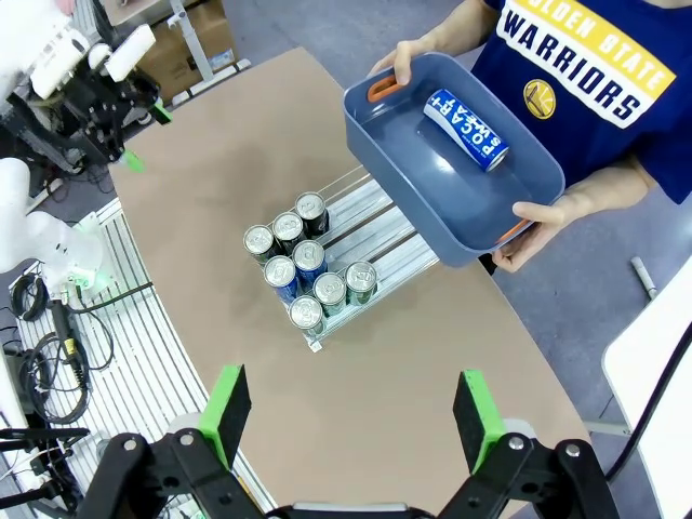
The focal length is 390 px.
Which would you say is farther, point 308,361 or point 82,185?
point 82,185

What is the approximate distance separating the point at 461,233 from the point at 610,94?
291 mm

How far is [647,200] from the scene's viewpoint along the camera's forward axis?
177.0cm

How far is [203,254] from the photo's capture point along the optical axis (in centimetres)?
77.4

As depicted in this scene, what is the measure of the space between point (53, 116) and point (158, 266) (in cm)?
182.6

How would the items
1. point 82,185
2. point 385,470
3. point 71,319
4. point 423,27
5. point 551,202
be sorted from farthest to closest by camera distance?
point 423,27
point 82,185
point 71,319
point 385,470
point 551,202

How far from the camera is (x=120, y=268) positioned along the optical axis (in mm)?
912

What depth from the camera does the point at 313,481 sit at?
2.149 feet

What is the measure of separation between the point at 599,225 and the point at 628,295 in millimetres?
401

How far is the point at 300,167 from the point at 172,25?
4.255 ft

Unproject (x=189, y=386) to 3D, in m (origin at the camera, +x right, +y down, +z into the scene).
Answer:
(-0.361, 0.272, 0.831)

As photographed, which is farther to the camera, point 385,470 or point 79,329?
point 79,329

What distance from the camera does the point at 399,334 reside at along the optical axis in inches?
28.55

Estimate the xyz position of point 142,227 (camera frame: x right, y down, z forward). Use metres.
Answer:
(-0.454, -0.094, 0.792)

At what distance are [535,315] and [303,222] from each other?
1.372 meters

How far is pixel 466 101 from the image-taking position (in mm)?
535

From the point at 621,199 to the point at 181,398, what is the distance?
3.161ft

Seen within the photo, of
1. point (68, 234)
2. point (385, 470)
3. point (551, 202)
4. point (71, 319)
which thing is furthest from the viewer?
point (71, 319)

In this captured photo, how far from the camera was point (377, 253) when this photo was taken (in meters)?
0.762

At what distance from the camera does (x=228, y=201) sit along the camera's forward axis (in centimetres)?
80.3

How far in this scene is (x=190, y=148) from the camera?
2.760ft

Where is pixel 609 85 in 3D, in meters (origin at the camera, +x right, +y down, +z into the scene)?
(0.341, -0.237, 0.381)
